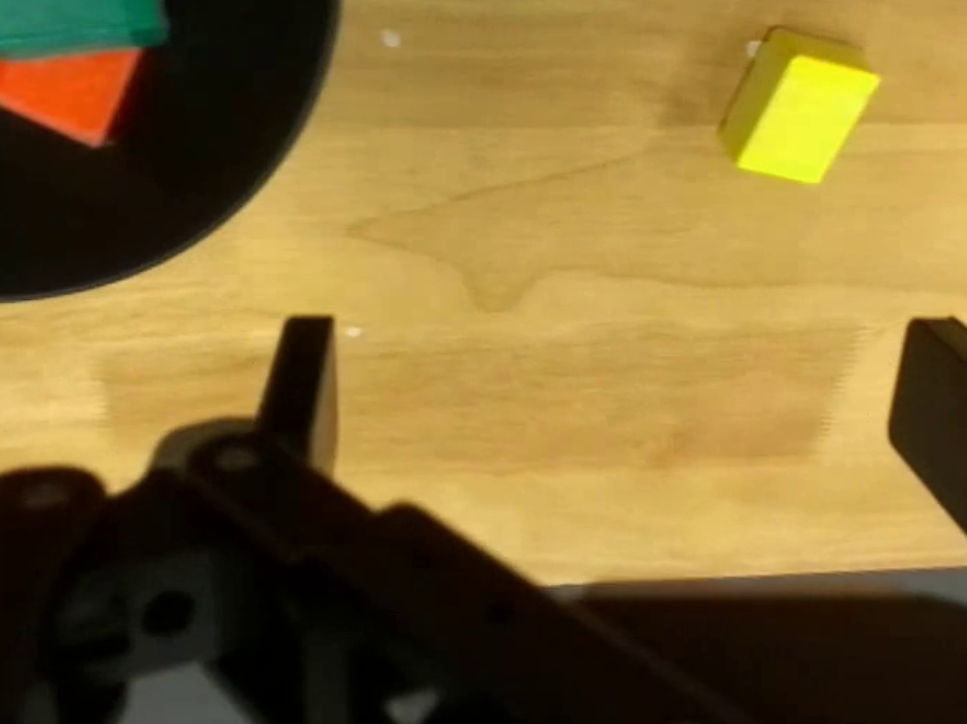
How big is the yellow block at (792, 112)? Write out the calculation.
Actual span ≈ 4.0 cm
Endpoints: (761, 171), (831, 42)
Span in the image = √((831 - 761)² + (171 - 42)²) = 147 px
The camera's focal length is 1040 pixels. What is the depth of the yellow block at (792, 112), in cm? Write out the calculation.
Distance = focal length · actual span / span in the image = 1040 · 4.0 / 147 = 28.3 cm
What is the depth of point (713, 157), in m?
0.324
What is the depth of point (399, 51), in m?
0.293
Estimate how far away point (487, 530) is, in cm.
42.1
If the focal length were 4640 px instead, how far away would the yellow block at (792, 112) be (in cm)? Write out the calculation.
Distance = focal length · actual span / span in the image = 4640 · 4.0 / 147 = 126.3 cm
